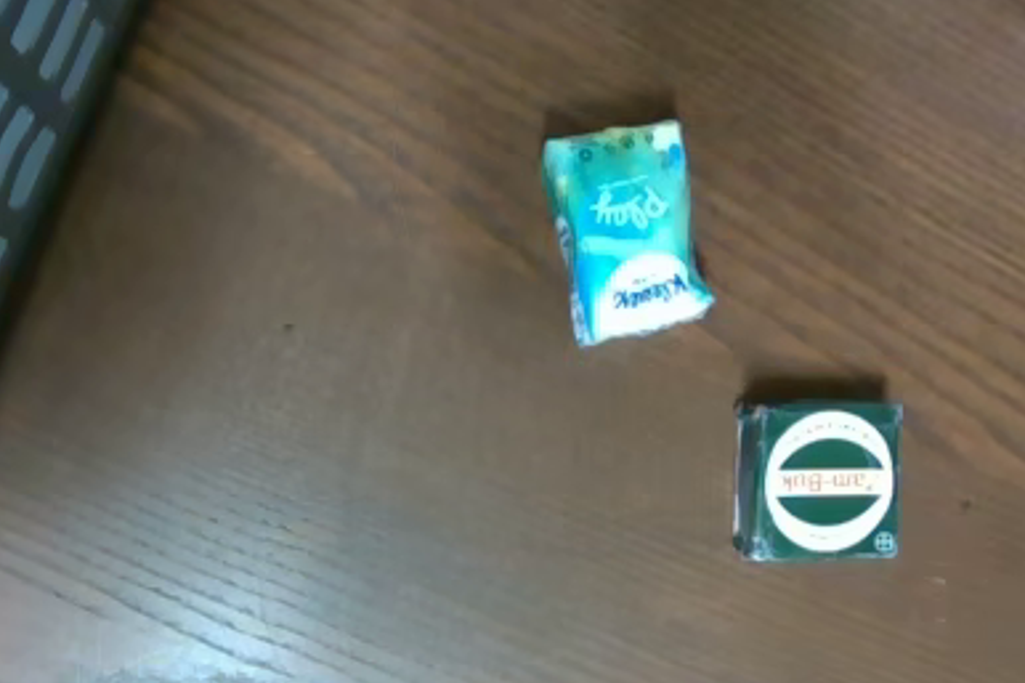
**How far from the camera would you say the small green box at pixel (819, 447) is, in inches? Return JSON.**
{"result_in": 13.5}

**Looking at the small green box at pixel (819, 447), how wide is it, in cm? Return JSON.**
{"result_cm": 6.7}

